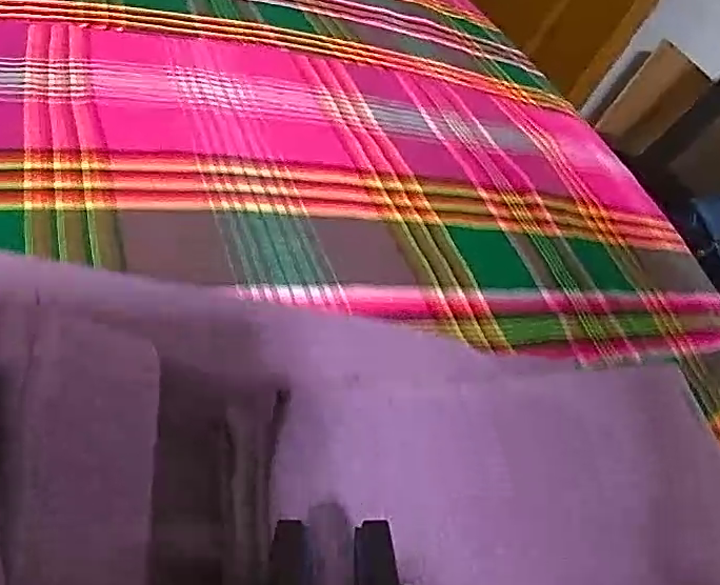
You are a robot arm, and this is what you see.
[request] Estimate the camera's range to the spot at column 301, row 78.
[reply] about 0.299 meters
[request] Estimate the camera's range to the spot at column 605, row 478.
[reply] about 0.180 meters
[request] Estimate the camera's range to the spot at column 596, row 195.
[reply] about 0.355 meters
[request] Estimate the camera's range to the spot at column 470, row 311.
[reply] about 0.230 meters
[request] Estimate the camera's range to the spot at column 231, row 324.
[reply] about 0.155 meters
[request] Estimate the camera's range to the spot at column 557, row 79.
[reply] about 0.919 meters
